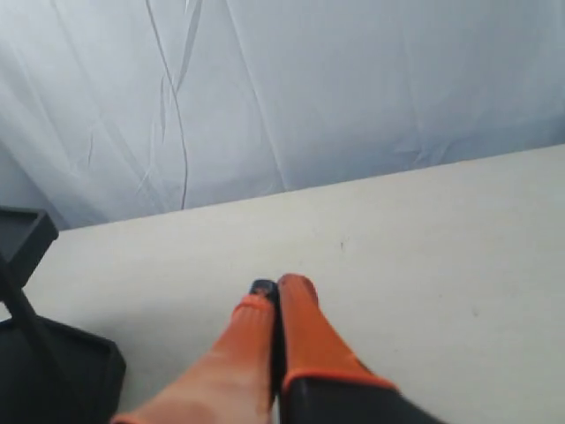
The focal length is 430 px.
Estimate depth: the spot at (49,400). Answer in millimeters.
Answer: 381 mm
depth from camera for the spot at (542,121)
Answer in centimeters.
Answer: 69.6 cm
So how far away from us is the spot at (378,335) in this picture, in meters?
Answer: 0.401 m
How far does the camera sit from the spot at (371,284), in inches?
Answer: 18.3 in
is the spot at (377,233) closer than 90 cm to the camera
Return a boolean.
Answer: true
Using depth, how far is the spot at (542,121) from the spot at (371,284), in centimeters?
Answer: 44.7 cm
